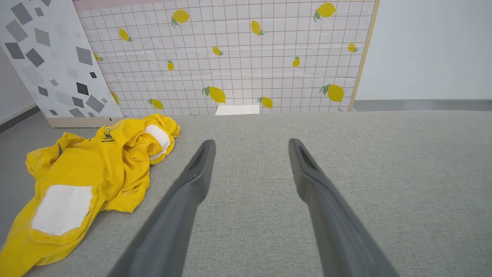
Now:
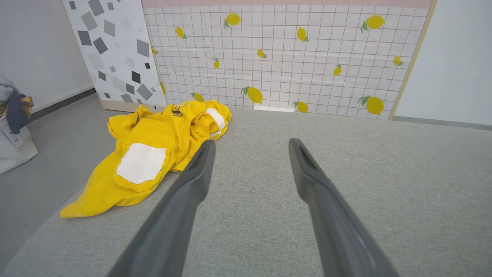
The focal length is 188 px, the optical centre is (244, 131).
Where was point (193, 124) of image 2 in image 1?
[129, 148]
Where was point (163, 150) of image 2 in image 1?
[89, 188]
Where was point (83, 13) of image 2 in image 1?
[7, 22]
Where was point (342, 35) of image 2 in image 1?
[296, 26]
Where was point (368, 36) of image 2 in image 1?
[321, 25]
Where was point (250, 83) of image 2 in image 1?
[210, 82]
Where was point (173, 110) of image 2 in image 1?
[105, 133]
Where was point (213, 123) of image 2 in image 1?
[151, 144]
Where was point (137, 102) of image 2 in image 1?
[89, 116]
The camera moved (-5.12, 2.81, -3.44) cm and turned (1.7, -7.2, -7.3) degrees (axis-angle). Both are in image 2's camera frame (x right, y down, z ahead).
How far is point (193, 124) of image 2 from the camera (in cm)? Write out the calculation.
In image 1: (129, 148)
Lens distortion: small
With the camera's turn undone = (129, 148) rotated by (-1.7, 7.2, 7.3) degrees = (158, 140)
Shift in x = 158 − 193 = -35 px
Pixels from centre = 158 − 244 = -86 px
Depth = (focal length × move right − pixels from centre × move ahead) / shift = (188 × (-5.12) − (-86) × (-3.44)) / (-35) = (-962.56 − 295.84) / (-35) = -1258.4 / (-35) = 36.0 cm
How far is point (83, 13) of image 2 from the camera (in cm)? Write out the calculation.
In image 1: (7, 22)
Lens distortion: too large to triangulate
Depth by eye ≈ 98.0 cm
